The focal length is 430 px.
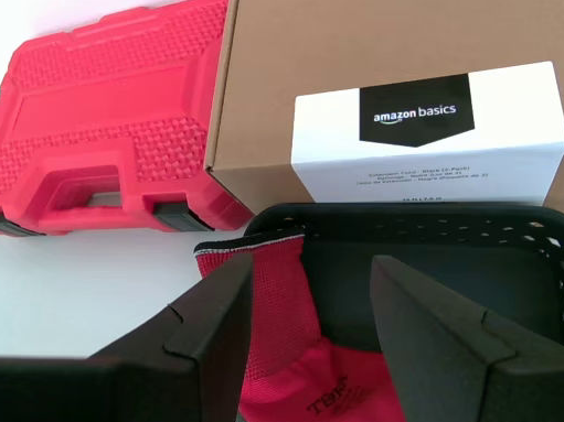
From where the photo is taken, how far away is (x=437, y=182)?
21.7 cm

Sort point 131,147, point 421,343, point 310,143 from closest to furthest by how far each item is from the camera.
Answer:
point 421,343
point 310,143
point 131,147

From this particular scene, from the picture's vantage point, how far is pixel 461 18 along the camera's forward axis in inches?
8.30

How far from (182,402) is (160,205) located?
0.261m

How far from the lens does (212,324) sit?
0.068m

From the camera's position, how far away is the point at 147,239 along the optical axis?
0.359m

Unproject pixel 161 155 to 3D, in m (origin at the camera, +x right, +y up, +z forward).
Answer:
(-0.086, 0.039, 0.301)

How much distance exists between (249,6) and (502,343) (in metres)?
0.256

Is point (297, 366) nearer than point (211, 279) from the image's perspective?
No

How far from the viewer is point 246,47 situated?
0.827 ft

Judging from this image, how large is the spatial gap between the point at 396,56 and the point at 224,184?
0.116m

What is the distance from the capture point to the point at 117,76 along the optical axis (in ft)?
1.133

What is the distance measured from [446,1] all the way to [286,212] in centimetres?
14.4

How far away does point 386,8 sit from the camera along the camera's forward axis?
0.228 m

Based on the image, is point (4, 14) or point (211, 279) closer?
point (211, 279)

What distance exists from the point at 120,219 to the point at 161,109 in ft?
0.291

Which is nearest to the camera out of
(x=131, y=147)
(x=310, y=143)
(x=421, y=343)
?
(x=421, y=343)

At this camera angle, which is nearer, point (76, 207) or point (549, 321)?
point (549, 321)

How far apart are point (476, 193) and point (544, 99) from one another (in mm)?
57

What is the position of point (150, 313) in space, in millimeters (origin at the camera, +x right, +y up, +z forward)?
(-103, -80, 336)

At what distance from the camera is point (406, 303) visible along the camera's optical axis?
83 mm

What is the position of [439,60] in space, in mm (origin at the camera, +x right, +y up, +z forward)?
(77, 74, 207)

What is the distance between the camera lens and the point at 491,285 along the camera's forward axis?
0.861 feet
